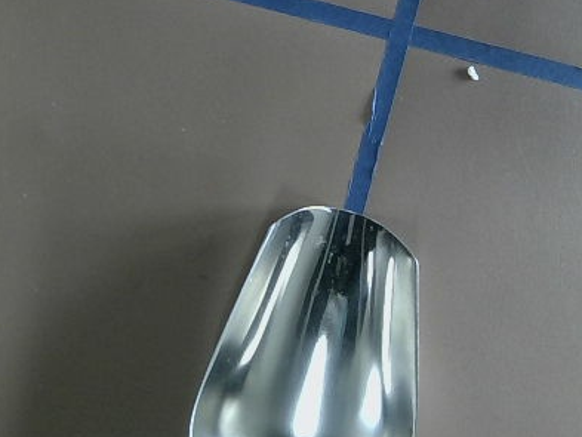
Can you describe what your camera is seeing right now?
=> A shiny metal scoop extends over a brownish-grey surface marked with crossing strips of blue tape, with a small white bit lying near the tape.
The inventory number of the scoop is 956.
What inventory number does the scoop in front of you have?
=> The scoop's inventory number is 956.
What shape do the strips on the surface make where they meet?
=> They form a cross shape.
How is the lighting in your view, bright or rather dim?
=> Rather dim, with bright reflections
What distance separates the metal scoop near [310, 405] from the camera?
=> 31.7 centimeters
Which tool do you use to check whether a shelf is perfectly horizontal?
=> A spirit level
